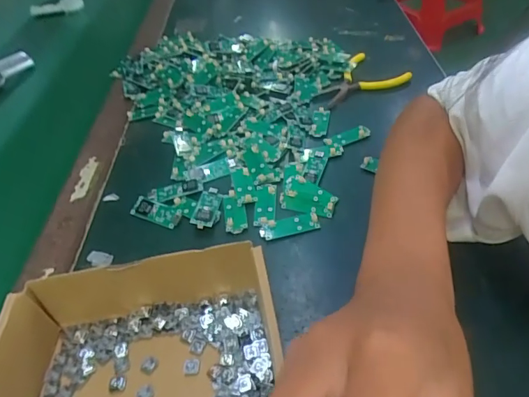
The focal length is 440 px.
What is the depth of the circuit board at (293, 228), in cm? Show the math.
Edges: (259, 233), (318, 219)
Real size parallel to the image plane ~ 5.4 cm
Apparent size = sqrt((318 - 259)**2 + (233 - 219)**2) = 61 px
Distance from the camera = focal length * real size / apparent size = 440 * 5.4 / 61 = 39.0 cm
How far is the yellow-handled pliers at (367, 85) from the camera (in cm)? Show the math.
Edges: (326, 104), (412, 76)
Real size parallel to the image plane ~ 11.5 cm
Apparent size = sqrt((412 - 326)**2 + (104 - 76)**2) = 90 px
Distance from the camera = focal length * real size / apparent size = 440 * 11.5 / 90 = 56.2 cm
